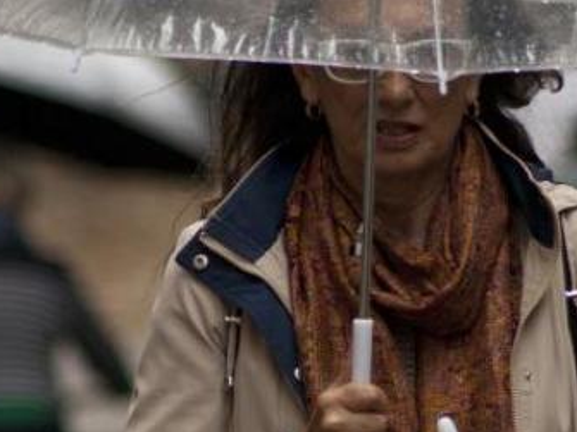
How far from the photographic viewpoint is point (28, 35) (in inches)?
311

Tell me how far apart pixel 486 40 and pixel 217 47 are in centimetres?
31

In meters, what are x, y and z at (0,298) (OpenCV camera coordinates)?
(-0.81, 0.23, 18.96)

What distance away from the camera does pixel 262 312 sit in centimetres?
777

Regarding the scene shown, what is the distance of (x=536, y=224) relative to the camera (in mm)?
7955

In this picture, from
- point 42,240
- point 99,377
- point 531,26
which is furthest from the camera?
point 42,240

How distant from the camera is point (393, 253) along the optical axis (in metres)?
7.82

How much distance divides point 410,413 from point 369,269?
215 mm

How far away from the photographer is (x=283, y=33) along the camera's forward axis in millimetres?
7660

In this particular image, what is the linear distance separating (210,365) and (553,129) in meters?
7.71

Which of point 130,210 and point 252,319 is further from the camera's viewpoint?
point 130,210

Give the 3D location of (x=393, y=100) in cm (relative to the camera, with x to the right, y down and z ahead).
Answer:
(12, -13, 779)

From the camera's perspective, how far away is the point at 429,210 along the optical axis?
26.0 feet

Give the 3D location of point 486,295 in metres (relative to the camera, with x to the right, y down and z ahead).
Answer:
(0.23, 0.09, 7.82)

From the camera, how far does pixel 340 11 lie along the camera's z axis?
25.1 feet

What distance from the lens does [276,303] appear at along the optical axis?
7.80 meters

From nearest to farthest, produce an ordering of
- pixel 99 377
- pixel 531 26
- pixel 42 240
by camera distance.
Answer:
1. pixel 531 26
2. pixel 99 377
3. pixel 42 240

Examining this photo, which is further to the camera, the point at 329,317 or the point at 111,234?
the point at 111,234

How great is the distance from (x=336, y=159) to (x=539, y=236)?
26 cm

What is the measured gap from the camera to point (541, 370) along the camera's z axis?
782 centimetres

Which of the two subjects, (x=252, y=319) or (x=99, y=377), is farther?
(x=99, y=377)

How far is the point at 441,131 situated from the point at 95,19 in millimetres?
425

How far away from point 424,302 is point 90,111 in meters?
11.9
